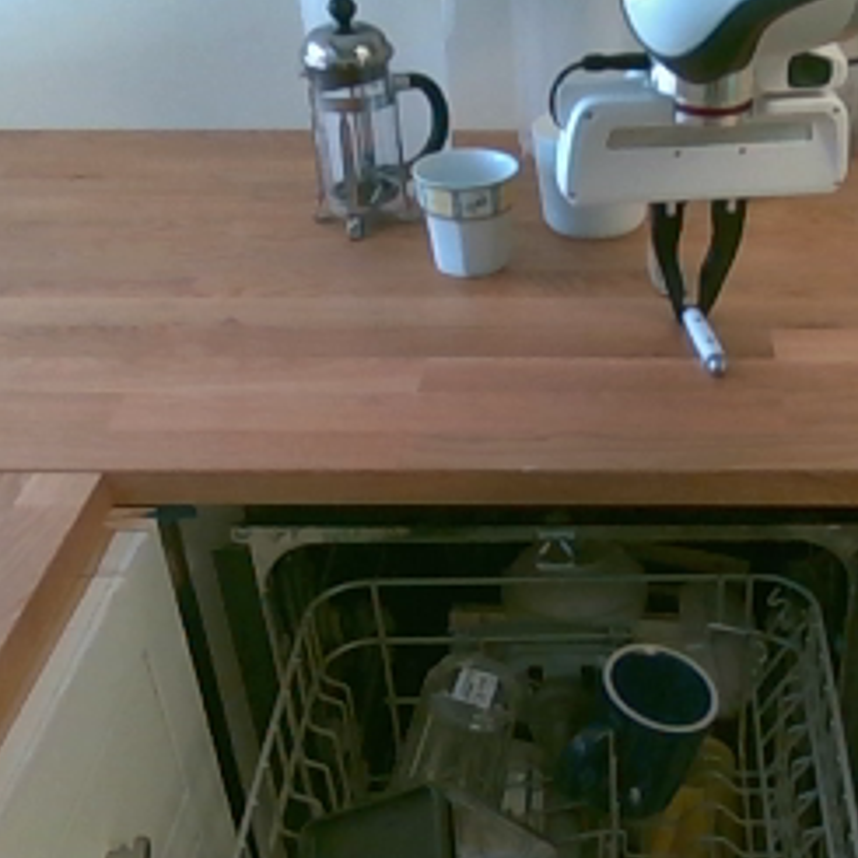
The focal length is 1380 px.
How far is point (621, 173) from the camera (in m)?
0.931
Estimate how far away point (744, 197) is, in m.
0.964
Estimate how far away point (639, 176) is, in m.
0.934
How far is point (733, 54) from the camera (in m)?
0.735
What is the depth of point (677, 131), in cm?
92.0
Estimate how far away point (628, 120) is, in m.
0.908
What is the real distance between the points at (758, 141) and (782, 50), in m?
0.163
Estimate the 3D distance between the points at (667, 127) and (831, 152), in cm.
11.6
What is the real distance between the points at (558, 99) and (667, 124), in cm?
7.3
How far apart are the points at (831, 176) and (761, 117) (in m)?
0.069
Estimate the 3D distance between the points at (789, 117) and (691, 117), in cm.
7.0
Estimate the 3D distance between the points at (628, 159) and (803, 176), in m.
0.124
